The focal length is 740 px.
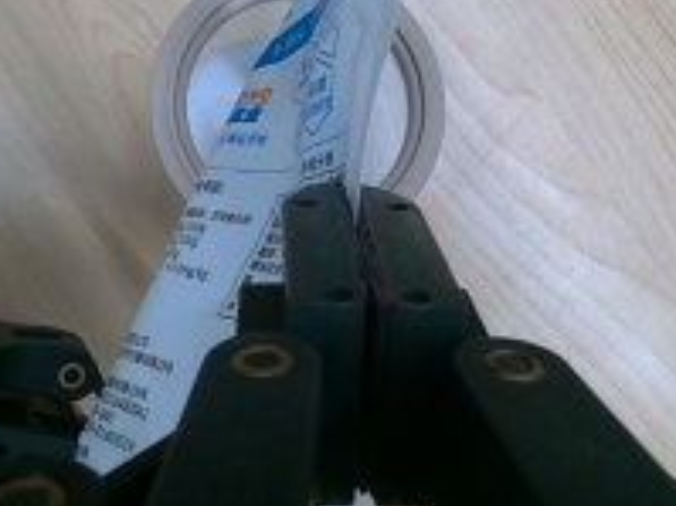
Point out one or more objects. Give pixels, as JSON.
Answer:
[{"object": "pale ring", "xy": [416, 103]}, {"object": "pouch", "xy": [314, 69]}]

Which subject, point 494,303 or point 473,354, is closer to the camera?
point 473,354

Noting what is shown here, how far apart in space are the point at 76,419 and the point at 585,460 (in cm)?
10.7

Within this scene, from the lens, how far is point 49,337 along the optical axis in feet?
0.456

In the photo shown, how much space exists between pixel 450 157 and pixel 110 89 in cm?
13.5

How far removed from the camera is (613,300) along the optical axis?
312 mm

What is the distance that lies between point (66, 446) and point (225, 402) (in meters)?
0.080

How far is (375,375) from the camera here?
85 mm

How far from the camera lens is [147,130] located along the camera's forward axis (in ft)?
0.904

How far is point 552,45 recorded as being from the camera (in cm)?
30.5

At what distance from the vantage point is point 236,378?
0.071 metres

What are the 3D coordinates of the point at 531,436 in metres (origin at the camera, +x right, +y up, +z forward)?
(0.016, -0.016, 0.066)

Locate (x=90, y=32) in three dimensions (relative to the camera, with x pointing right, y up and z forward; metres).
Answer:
(-0.094, 0.084, 0.271)

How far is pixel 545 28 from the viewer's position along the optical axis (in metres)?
0.304

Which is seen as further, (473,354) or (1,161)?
(1,161)

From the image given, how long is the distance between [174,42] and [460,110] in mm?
144

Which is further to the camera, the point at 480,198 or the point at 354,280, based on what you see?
the point at 480,198

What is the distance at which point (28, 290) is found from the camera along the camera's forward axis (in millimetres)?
269
